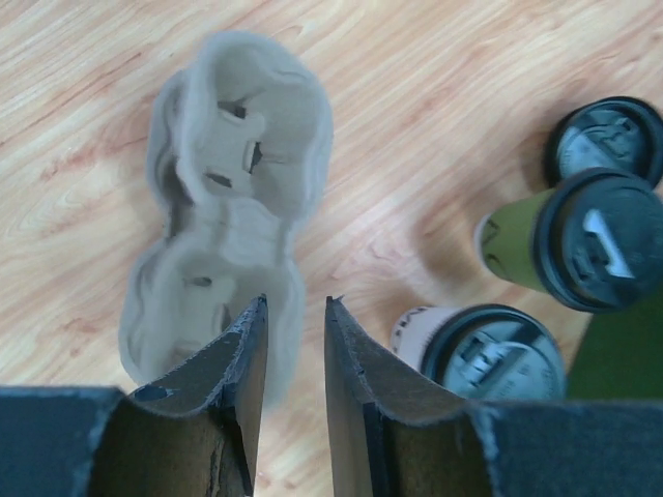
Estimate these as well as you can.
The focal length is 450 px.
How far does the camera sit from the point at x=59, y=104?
12.9 inches.
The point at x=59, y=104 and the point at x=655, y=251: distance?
16.7 inches.
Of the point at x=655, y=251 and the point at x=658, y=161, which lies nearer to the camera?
The point at x=655, y=251.
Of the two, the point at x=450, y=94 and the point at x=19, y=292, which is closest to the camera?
The point at x=19, y=292.
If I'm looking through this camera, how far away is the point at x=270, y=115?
11.4 inches.
